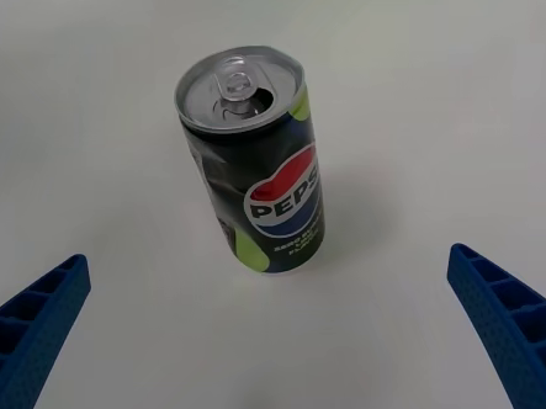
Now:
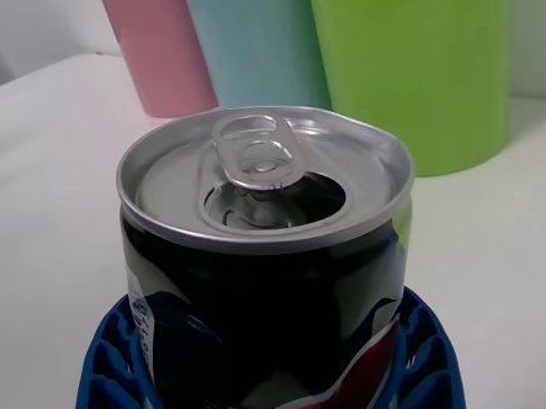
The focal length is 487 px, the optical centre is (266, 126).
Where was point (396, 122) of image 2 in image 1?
out of view
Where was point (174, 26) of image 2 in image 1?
out of view
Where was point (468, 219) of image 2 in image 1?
out of view
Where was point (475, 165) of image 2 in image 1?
out of view
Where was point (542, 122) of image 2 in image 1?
out of view
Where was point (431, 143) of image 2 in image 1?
out of view
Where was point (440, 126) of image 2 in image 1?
out of view
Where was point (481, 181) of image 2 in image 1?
out of view
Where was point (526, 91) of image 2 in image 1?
out of view
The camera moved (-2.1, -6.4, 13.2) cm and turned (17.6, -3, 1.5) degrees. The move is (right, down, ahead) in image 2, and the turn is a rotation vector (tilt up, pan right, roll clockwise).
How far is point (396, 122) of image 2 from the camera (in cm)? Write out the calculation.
Match in image 1: out of view, so can't triangulate
Estimated depth ≈ 37.1 cm
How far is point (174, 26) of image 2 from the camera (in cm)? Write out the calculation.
Match in image 1: out of view, so can't triangulate
Estimated depth ≈ 55.6 cm
